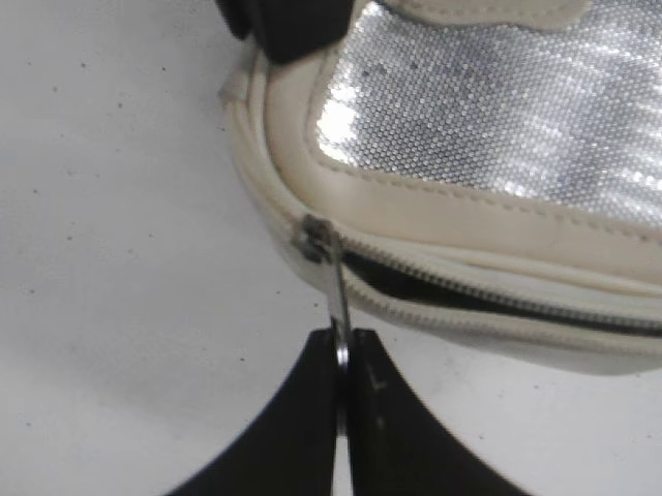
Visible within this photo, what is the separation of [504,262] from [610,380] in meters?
0.17

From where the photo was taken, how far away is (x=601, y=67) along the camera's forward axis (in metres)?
0.11

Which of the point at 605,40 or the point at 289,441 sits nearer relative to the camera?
the point at 289,441

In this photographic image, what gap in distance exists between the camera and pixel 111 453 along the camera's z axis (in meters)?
0.24

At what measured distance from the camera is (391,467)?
0.07 m

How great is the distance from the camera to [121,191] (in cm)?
25.6

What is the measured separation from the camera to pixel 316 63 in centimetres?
11.0

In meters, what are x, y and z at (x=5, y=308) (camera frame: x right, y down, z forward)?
(-0.160, 0.038, 0.253)

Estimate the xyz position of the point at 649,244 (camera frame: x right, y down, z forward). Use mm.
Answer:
(63, 3, 102)

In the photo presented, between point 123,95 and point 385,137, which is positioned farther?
point 123,95

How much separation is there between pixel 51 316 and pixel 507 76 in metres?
0.24

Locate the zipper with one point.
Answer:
(329, 271)

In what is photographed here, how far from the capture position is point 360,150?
0.356 ft

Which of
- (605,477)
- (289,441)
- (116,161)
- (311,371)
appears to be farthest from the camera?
(116,161)

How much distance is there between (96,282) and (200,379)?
2.76 inches

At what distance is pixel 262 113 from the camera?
0.356 feet

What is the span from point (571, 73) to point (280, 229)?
70 mm

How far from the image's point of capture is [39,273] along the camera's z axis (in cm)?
25.4
